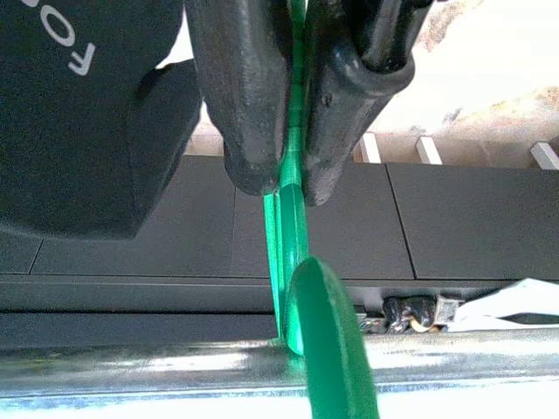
Prompt: Need the closer of point 323,168 and point 500,140 to the camera.
Response: For point 323,168 versus point 500,140, closer to the camera is point 323,168.

Prompt: Need the closer of point 465,70 and point 372,303 to the camera.
Response: For point 465,70 versus point 372,303, closer to the camera is point 372,303.

Prompt: Tell me the distance between point 372,303 and point 496,78.
Response: In the real scene, point 372,303 and point 496,78 are separated by 74.4 centimetres, point to point.

Prompt: Is distance camera to point 489,56 smaller than 140 centimetres?
Response: Yes.

